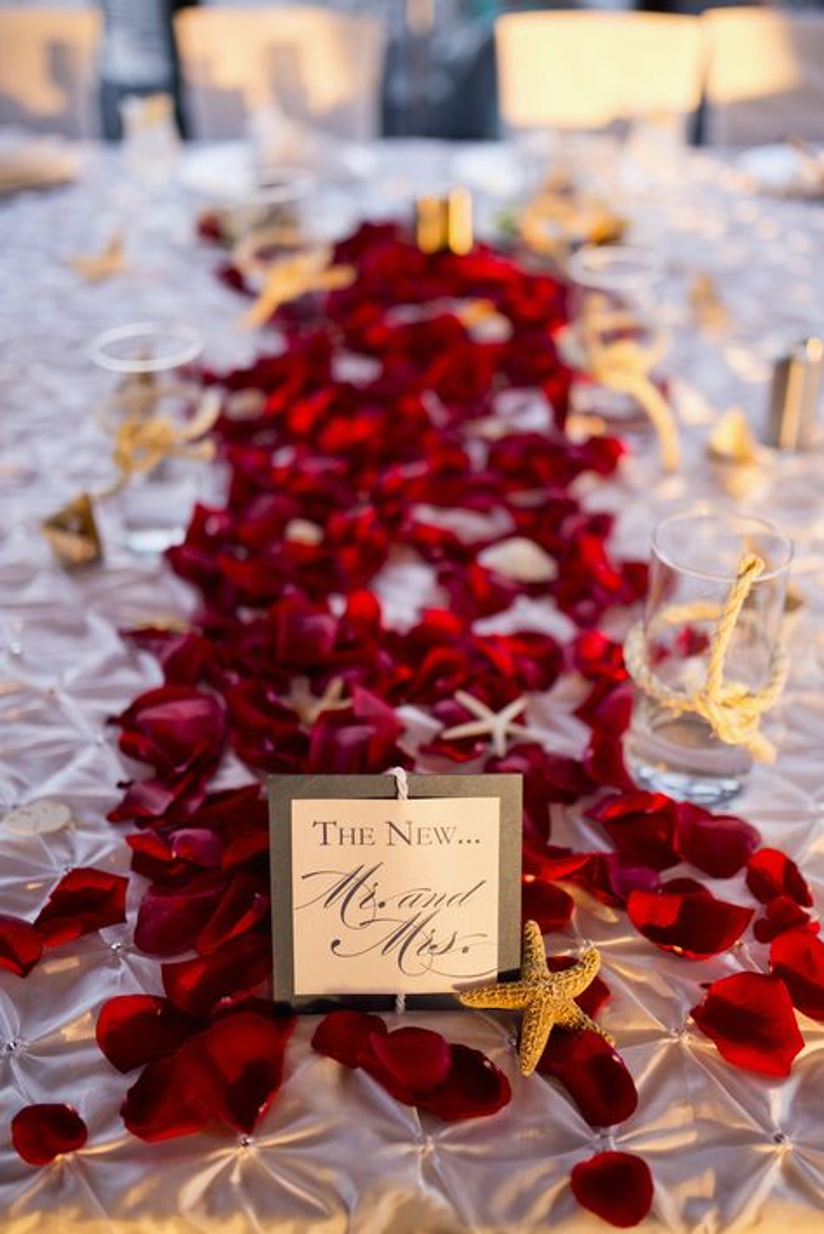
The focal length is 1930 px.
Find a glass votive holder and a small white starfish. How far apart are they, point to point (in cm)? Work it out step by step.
Glass votive holder: at (696, 649), depth ≈ 87.8 cm
Small white starfish: at (489, 722), depth ≈ 88.1 cm
Difference in the image plane ≈ 10.0 cm
Depth difference = 88.1 − 87.8 = 0.3 cm
Straight-line distance = √(difference in the image plane² + depth difference²) = √(10.0² + 0.3²) = 10.0 cm
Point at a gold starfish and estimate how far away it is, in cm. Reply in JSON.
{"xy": [541, 996], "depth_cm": 72.2}
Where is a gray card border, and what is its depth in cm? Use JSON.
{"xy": [388, 791], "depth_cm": 72.3}
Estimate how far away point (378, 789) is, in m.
0.723
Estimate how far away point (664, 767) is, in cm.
86.2
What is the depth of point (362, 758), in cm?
84.9
